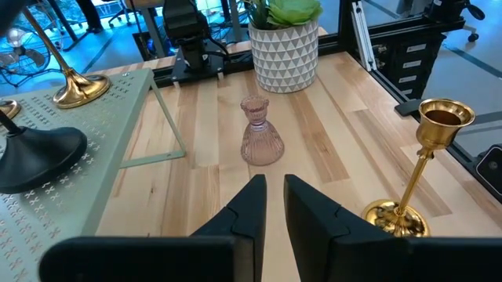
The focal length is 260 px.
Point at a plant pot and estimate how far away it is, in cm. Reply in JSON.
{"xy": [283, 47], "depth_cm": 45.4}
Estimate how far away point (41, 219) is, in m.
0.171
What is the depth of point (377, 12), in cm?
269.5
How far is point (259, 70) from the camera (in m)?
0.515
